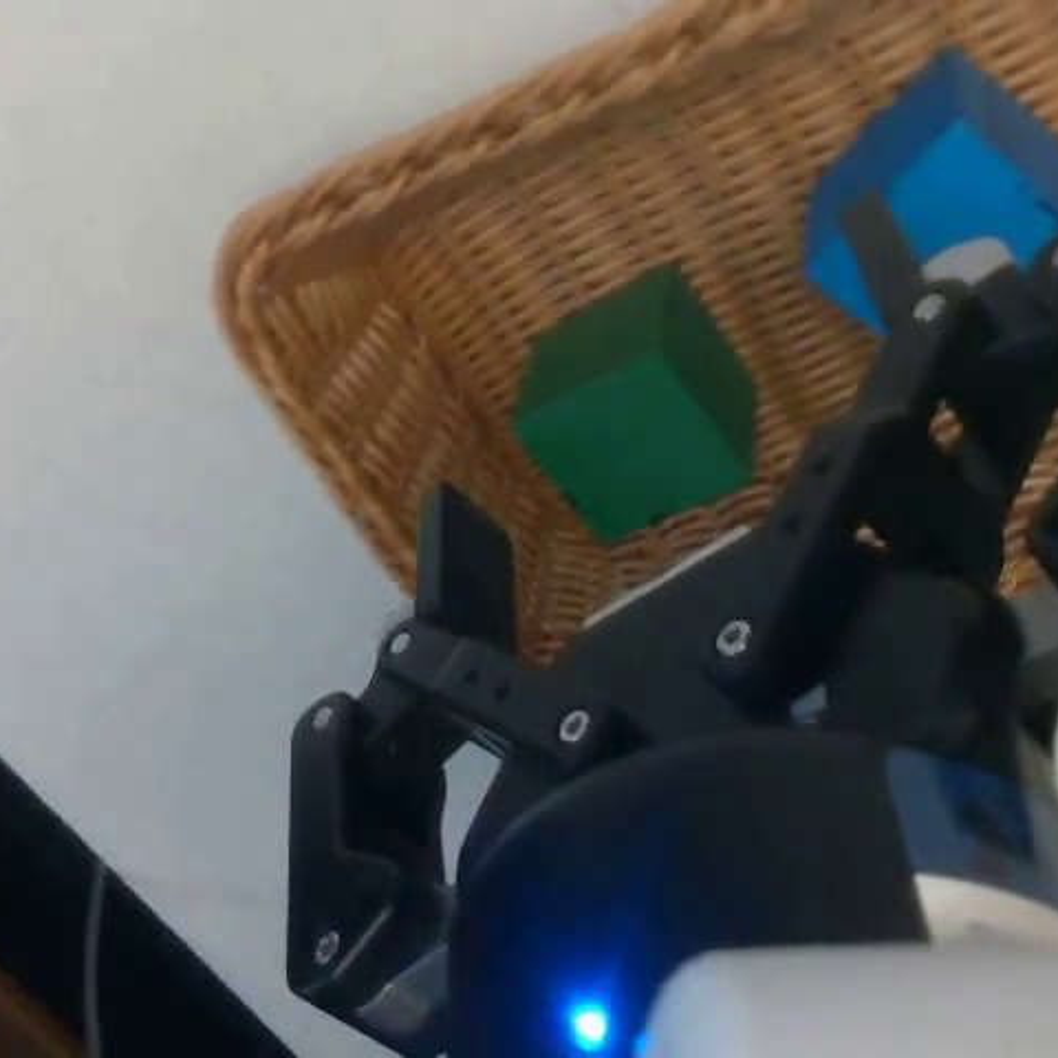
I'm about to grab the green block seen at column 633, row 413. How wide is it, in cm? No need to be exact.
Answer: 7 centimetres
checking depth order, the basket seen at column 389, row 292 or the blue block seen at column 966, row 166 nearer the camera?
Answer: the blue block
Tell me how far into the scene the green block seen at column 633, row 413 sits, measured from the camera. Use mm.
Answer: 365 millimetres
